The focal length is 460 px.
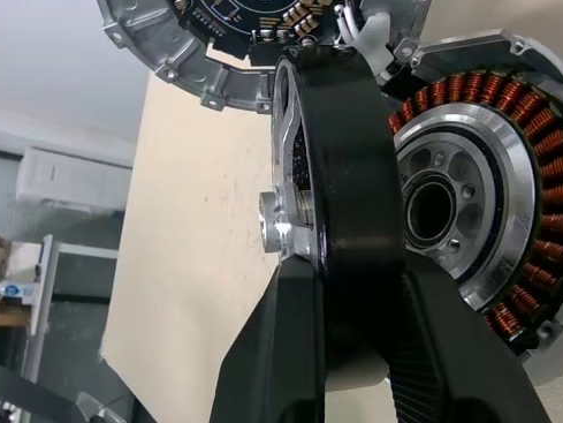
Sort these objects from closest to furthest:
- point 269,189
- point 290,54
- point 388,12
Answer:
point 290,54 → point 388,12 → point 269,189

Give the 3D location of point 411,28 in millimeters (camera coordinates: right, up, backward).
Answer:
(37, 51, -126)

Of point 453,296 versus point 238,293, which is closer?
point 453,296

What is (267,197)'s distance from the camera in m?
0.132

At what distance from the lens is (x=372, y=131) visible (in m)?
0.077

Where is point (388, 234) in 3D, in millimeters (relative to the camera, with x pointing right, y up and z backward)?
(17, -4, -73)

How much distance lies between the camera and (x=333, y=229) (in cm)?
7.2

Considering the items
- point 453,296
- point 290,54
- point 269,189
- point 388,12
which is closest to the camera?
point 453,296

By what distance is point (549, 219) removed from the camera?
0.313 ft

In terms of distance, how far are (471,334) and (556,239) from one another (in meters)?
0.045

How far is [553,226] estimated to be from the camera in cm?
9.5

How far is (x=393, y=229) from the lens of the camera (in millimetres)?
73

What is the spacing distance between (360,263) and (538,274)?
48 millimetres

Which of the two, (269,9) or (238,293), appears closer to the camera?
(269,9)

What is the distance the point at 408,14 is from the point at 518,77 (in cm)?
3.5

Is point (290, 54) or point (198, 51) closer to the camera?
point (290, 54)

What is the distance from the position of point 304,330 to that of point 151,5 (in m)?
0.103

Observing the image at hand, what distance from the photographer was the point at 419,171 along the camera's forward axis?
0.129 m

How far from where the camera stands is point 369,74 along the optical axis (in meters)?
0.086

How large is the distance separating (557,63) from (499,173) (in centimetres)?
2.7

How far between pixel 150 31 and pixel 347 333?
0.103 m

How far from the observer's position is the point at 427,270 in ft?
0.254

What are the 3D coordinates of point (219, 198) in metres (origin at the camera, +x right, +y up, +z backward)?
(-0.044, 0.009, -0.329)
